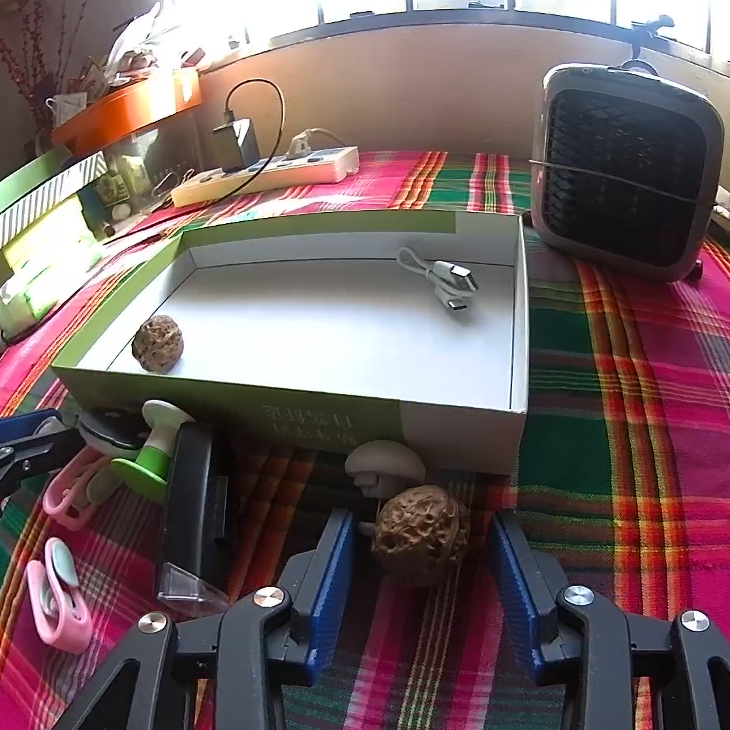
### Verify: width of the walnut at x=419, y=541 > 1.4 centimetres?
Yes.

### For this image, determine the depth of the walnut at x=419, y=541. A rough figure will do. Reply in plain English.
I'd say 10 centimetres.

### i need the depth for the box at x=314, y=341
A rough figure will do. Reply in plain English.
The box at x=314, y=341 sits about 19 centimetres away.

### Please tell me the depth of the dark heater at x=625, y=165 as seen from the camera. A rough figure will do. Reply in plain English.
17 centimetres, roughly.

